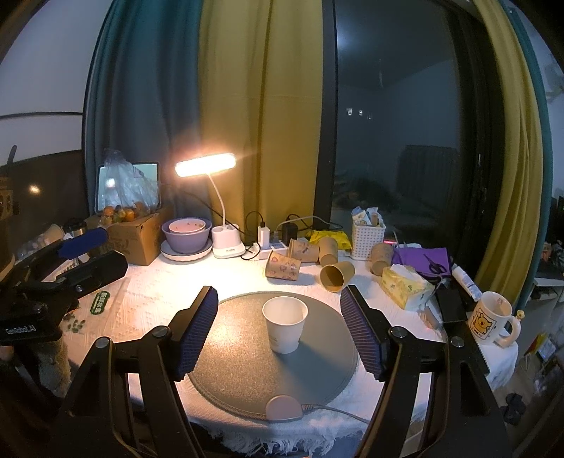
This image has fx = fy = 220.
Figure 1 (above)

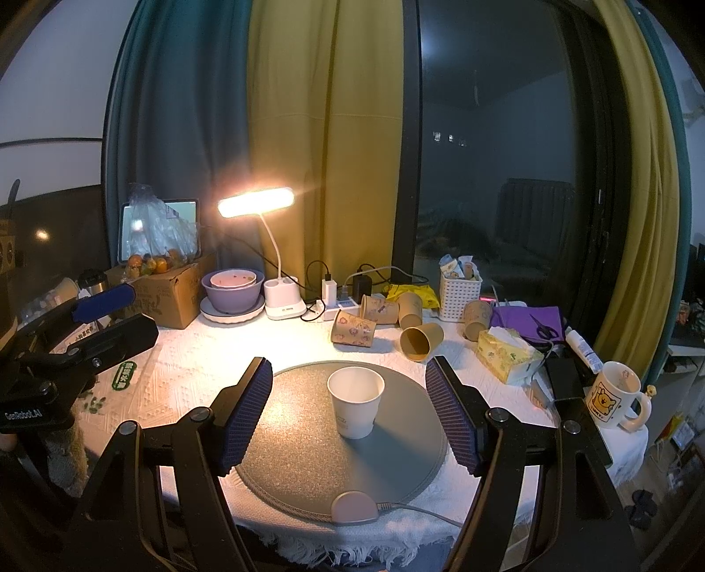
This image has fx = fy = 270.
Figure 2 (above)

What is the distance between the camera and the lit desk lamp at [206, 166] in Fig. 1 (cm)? 49.9 centimetres
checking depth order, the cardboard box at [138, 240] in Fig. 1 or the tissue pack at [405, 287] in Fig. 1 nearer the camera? the tissue pack
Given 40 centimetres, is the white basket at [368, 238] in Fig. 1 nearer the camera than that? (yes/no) no
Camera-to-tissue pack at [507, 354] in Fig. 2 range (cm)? 42.0 centimetres
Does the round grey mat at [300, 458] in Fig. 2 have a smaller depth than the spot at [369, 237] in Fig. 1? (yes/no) yes
